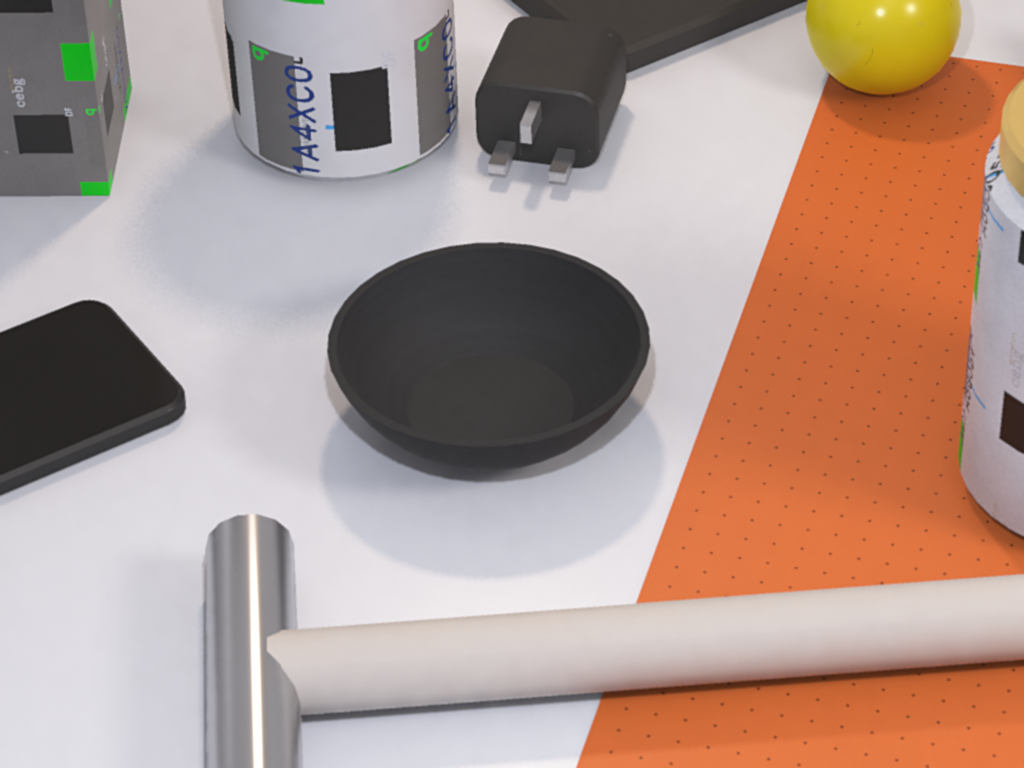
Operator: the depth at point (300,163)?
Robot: 42.5 in
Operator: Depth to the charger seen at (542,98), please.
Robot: 42.2 in
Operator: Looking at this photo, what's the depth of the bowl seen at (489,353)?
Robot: 39.5 in
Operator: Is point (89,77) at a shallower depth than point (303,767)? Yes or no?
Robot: No
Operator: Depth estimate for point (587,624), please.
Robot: 34.4 in
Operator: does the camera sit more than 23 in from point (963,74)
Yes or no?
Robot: Yes
